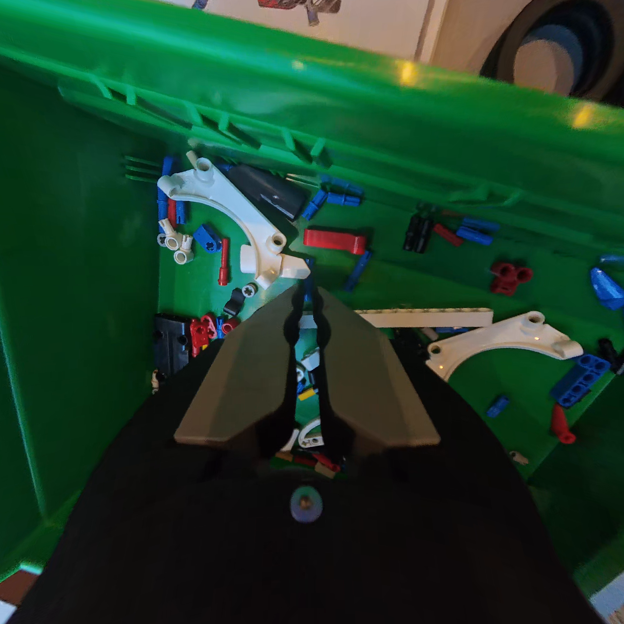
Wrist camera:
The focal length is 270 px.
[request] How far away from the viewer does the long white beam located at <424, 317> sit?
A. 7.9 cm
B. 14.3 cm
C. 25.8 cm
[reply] B
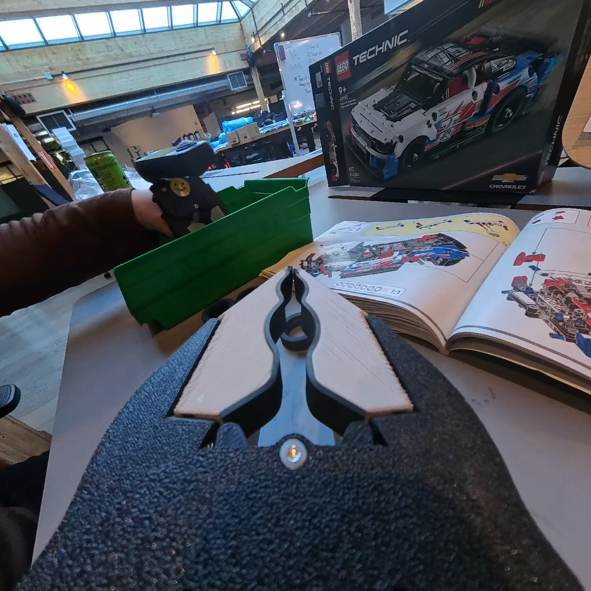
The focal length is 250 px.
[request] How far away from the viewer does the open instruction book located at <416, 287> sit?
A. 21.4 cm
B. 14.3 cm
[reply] A
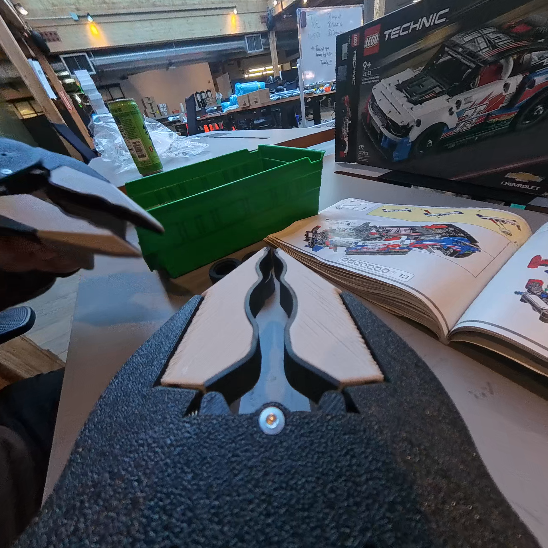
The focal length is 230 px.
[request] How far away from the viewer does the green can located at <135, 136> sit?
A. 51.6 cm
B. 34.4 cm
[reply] A
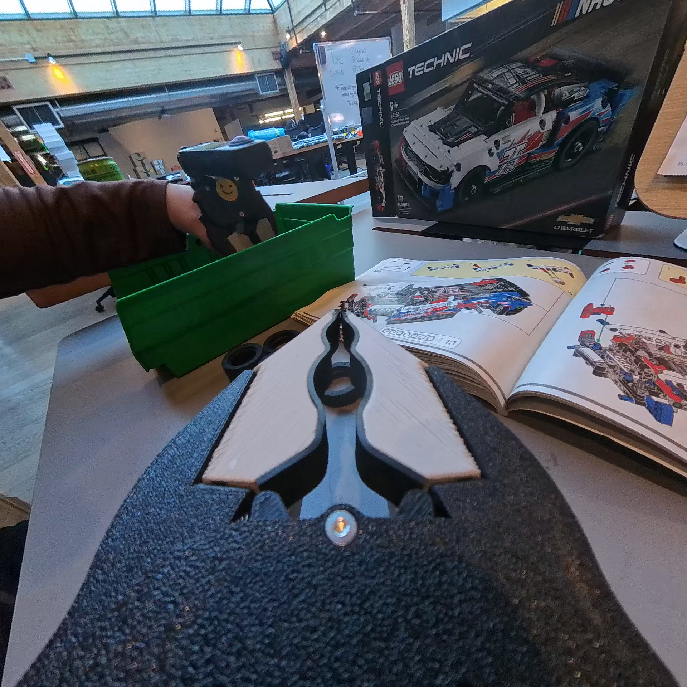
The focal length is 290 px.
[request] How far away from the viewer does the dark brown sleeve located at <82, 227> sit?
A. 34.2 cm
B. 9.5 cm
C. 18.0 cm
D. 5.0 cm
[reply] A
